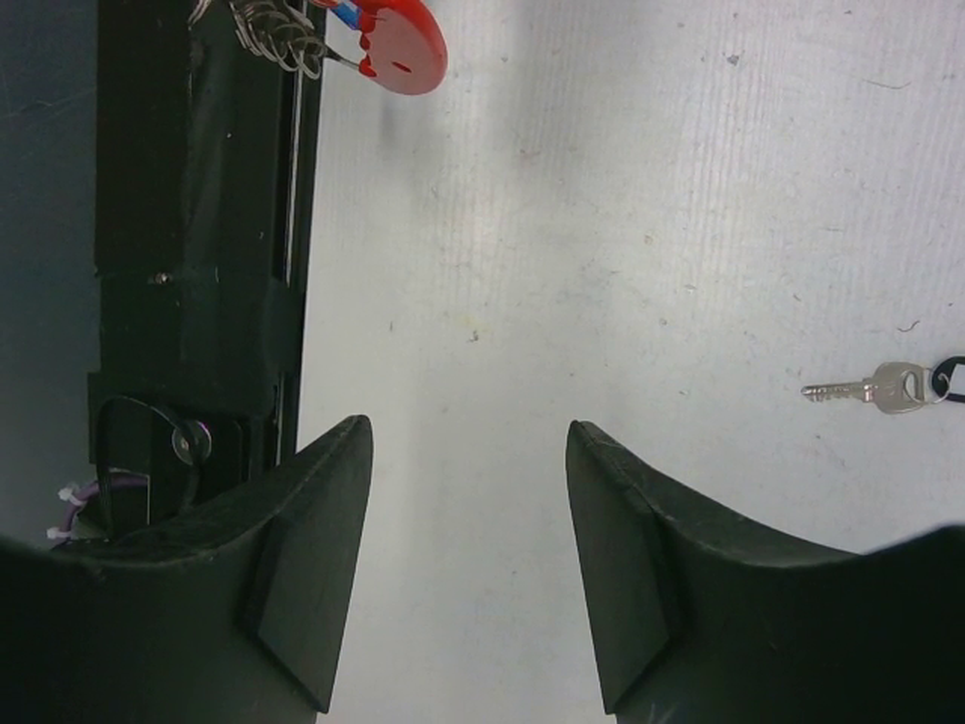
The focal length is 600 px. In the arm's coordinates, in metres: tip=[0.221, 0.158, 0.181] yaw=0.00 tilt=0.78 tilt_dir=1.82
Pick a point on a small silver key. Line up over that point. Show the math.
Small silver key: at (896, 385)
Going straight down, the gripper lands at: (552, 356)
Error right in the image ≈ 0.168 m
Error up in the image ≈ -0.009 m
Image right, in the arm's axes = (cos(yaw), sin(yaw)) = (cos(0.00), sin(0.00)) = (1.000, 0.000)
Image up, in the arm's axes = (-sin(yaw), cos(yaw)) = (0.000, 1.000)
Move = error right · image right + error up · image up = 0.168 · (1.000, 0.000) + (-0.009) · (0.000, 1.000) = (0.168, -0.009) m
New position = tip + move = (0.221, 0.158) + (0.168, -0.009) = (0.389, 0.149) m
Distance to move = √(0.168² + (-0.009)²) = 0.168 m
Lined up before moving (within 0.02 m)? 0.168 ≥ 0.02, so no
